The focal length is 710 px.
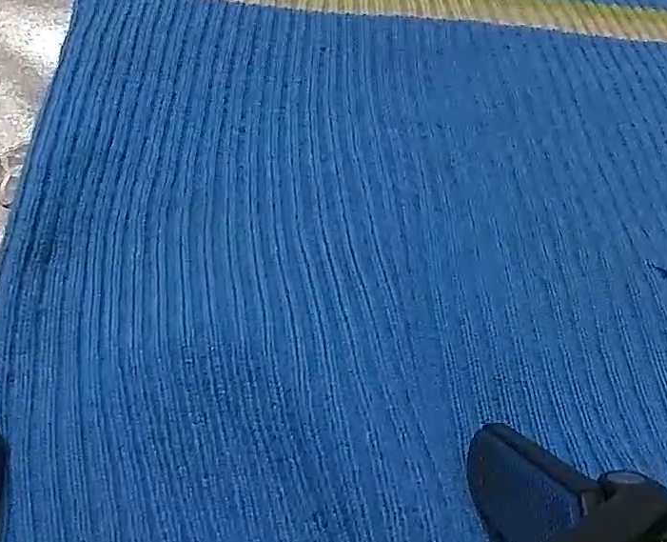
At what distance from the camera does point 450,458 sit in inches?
5.63

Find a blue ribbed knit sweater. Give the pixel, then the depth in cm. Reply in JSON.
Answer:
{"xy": [421, 195], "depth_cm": 18.8}

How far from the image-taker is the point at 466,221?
0.605 ft

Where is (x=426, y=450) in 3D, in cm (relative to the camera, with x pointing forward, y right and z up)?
(14.3, 2.0, -3.7)

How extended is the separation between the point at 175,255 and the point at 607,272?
11.1cm

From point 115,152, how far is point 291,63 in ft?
0.217

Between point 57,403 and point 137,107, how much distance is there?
0.094 meters

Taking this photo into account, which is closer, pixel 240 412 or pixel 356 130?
pixel 240 412

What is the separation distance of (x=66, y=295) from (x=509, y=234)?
4.42 inches

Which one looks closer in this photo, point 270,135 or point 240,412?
point 240,412

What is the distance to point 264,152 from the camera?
0.628ft

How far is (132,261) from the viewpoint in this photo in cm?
16.3

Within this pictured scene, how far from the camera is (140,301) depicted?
156mm

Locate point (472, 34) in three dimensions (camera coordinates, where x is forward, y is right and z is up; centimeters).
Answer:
(23.5, 5.0, 8.1)

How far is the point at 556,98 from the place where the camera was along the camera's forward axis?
22.1cm

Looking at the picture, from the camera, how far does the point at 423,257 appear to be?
0.574 ft

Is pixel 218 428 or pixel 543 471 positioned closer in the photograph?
pixel 543 471

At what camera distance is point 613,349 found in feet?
0.544
